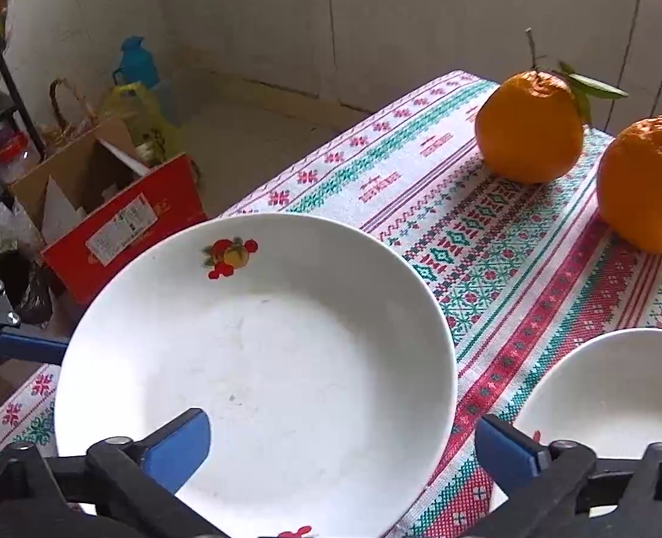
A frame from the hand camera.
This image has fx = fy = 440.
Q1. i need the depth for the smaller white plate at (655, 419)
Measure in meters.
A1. Roughly 0.177m

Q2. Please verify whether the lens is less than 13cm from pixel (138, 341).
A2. No

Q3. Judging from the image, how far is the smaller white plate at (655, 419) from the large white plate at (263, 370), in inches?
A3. Roughly 8.1in

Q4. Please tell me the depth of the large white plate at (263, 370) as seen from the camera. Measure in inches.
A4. Roughly 8.4in

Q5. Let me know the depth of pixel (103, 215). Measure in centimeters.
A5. Roughly 67.6cm

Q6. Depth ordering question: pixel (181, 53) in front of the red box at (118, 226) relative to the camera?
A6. No

